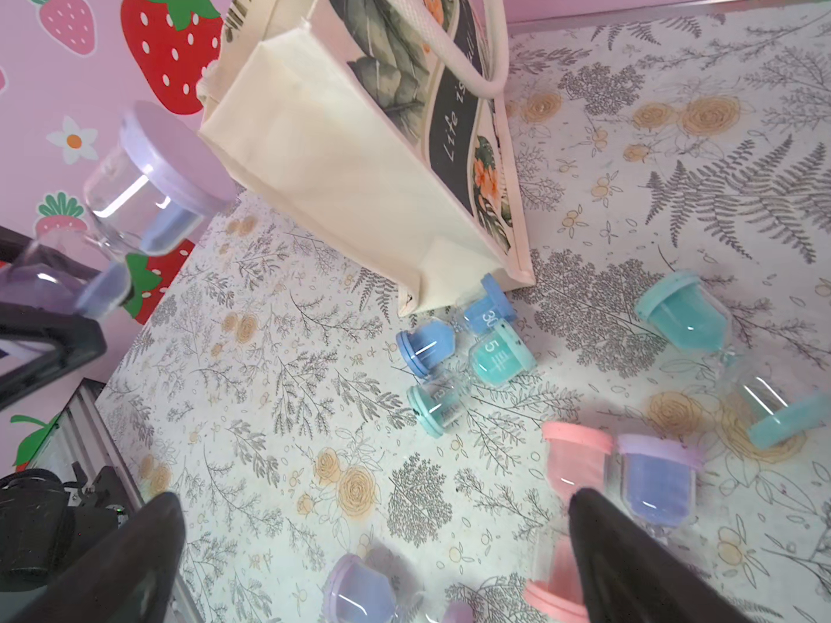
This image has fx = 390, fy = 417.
**To grab the held hourglass near [147, 193], should the gripper head left or right in the camera's view?**
left

**If the held hourglass near [147, 193] were moved across to the opposite side of the gripper, which way would it go in the image, right or left?**
right

